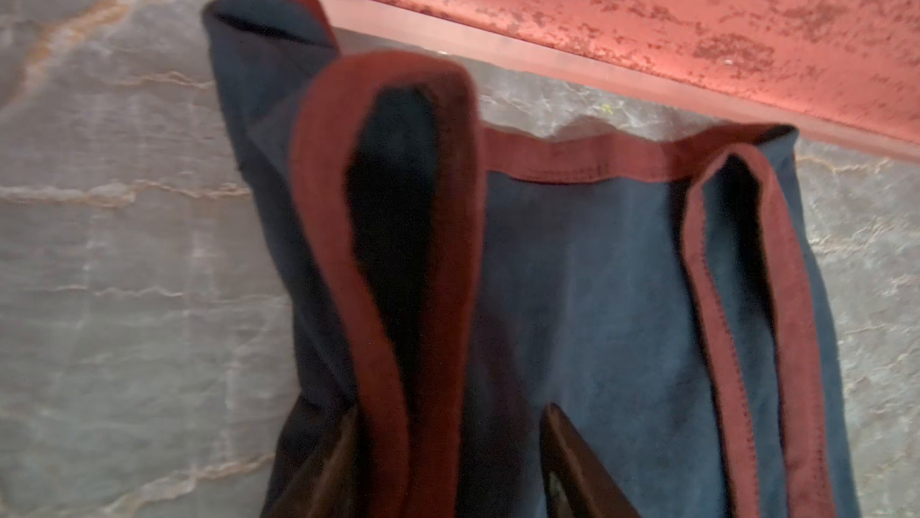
In the wrist camera image, does the maroon strap at pixel (809,489) need to be moved right or left to be at the cloth at pixel (504,271)?
left
Should the cloth at pixel (504,271) go down or up in the frame in order to reach the maroon strap at pixel (809,489)?
down
